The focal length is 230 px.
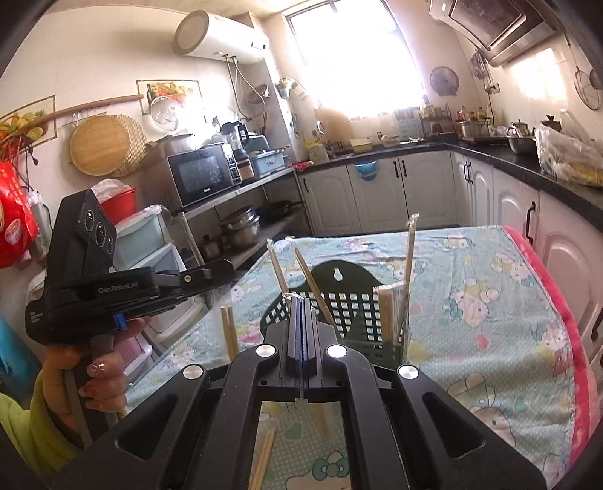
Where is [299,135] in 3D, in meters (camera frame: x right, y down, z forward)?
(0.002, -1.163, 2.196)

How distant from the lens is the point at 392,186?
5.288ft

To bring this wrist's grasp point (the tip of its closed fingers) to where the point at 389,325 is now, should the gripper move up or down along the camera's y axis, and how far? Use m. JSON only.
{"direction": "down", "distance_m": 0.027}

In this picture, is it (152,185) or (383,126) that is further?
(383,126)

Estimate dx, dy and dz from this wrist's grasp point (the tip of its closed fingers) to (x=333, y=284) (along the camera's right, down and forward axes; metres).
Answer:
(0.042, 0.010, 0.159)

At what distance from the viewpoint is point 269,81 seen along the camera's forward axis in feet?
5.88

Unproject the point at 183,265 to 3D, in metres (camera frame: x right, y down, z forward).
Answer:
(-0.553, 0.084, 1.003)

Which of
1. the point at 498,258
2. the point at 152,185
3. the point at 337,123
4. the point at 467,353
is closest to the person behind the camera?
the point at 467,353

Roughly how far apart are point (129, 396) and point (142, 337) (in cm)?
62.8

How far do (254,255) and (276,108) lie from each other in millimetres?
1446

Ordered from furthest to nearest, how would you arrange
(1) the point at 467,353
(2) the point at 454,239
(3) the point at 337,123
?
1. (3) the point at 337,123
2. (2) the point at 454,239
3. (1) the point at 467,353

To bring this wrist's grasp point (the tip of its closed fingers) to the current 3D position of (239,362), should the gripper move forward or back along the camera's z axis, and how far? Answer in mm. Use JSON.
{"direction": "back", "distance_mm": 57}

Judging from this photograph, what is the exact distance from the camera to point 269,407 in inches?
10.61

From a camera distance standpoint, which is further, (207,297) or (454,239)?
(207,297)

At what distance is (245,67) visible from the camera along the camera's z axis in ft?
5.72

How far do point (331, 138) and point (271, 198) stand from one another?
84.6 centimetres

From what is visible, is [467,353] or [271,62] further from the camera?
[271,62]

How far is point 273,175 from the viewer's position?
1565mm

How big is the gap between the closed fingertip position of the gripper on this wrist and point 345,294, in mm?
168

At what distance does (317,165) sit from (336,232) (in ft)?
1.97

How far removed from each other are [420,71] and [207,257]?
7.859 feet

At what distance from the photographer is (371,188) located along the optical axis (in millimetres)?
1684

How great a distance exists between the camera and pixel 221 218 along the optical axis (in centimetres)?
160.0

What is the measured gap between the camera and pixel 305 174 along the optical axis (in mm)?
1863

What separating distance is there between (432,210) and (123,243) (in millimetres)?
1929

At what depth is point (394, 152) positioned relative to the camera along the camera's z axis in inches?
58.49

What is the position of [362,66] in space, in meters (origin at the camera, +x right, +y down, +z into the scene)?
(0.632, -1.822, 1.723)
